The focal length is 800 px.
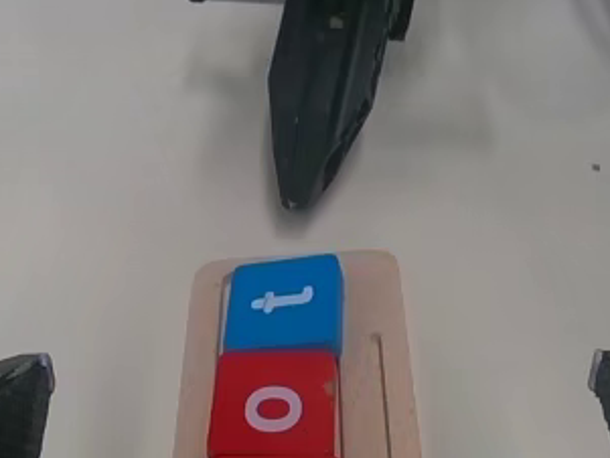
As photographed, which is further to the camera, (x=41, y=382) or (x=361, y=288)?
(x=361, y=288)

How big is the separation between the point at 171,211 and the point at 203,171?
0.022 m

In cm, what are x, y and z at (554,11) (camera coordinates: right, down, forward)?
(10.0, -8.8, 33.8)

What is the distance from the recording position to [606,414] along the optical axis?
10.7 centimetres

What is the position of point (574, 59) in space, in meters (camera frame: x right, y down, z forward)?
(0.102, -0.064, 0.317)

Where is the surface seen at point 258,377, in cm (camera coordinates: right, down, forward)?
(-1.0, 3.1, 16.5)

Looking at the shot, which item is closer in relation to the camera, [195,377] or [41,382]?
[41,382]

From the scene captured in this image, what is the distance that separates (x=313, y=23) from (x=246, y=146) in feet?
0.180

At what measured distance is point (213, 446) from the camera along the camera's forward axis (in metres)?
0.154

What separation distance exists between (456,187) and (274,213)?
0.204ft

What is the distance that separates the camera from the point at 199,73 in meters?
0.332

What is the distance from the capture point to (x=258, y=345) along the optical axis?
6.78 inches

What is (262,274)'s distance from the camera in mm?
187

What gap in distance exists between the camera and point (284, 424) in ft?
0.514

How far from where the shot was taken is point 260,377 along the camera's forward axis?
16.5 centimetres

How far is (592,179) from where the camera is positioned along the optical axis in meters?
0.275

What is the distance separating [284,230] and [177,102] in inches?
3.38

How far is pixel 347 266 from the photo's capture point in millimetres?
193

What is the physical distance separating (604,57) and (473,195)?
9.0 cm

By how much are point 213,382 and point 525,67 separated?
20.3cm
